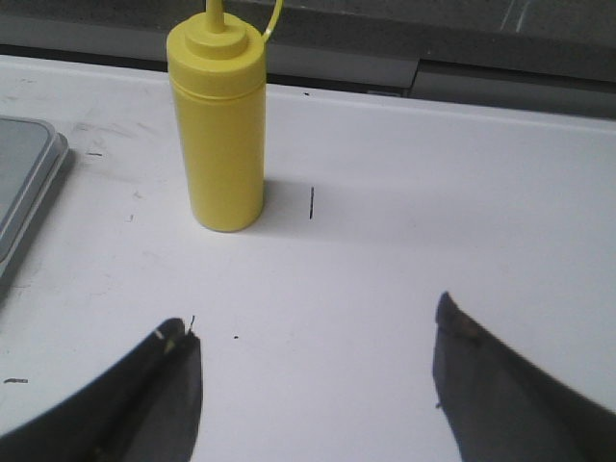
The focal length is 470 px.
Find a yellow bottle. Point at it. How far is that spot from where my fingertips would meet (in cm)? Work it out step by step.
Where the fingertips would meet: at (317, 349), depth ≈ 11.7 cm
Yellow bottle: at (215, 50), depth ≈ 27.8 cm
Forward = object depth - fingertip depth = 27.8 - 11.7 = 16.1 cm
Right of the fingertips ≈ -5.5 cm
Down from the fingertips ≈ -13.1 cm
Straight-line distance = √(forward² + right² + down²) = √(16.1² + (-5.5)² + (-13.1)²) = 21.5 cm
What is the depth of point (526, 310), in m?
0.39
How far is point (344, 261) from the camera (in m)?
0.40
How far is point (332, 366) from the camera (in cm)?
34.4
